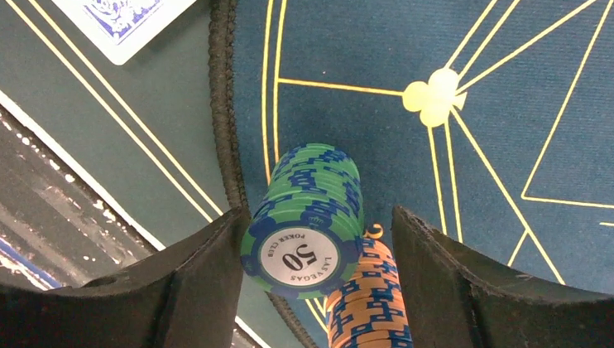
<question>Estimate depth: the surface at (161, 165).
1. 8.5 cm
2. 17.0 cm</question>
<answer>2</answer>
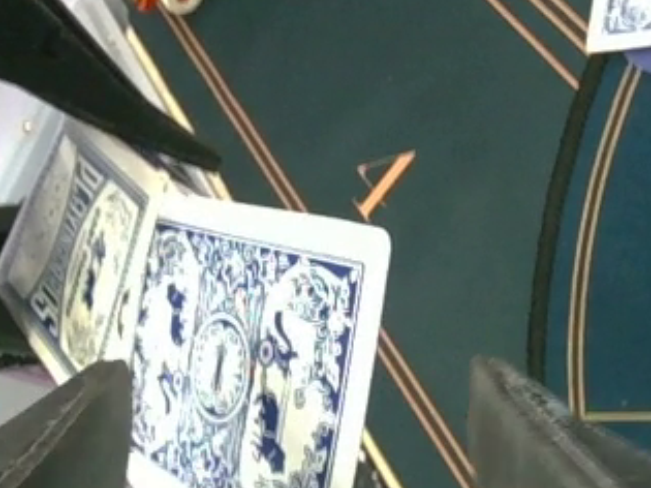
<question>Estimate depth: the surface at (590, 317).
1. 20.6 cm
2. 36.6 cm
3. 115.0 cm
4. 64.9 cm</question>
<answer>2</answer>
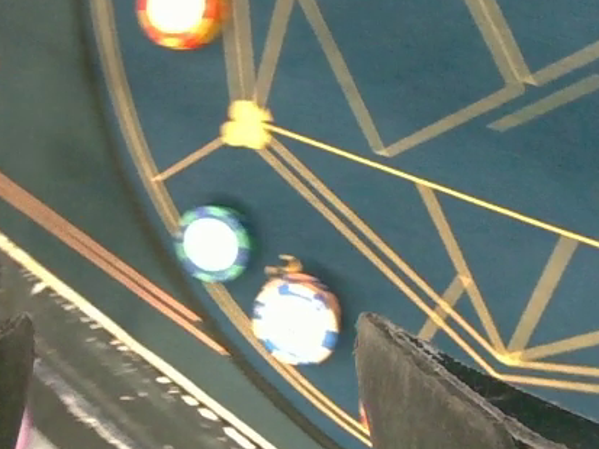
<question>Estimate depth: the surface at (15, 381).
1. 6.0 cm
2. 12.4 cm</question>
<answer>2</answer>
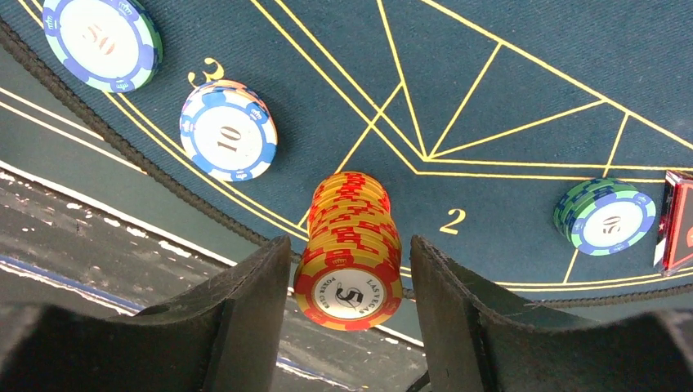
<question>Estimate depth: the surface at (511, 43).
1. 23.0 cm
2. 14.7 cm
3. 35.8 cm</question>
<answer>2</answer>
